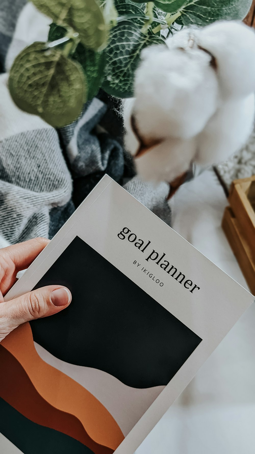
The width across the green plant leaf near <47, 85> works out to 2.1 inches.
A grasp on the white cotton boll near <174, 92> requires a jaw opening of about 2.8 inches.
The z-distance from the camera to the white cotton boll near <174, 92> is 11.1 inches.
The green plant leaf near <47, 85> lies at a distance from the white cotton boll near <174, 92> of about 4.0 inches.
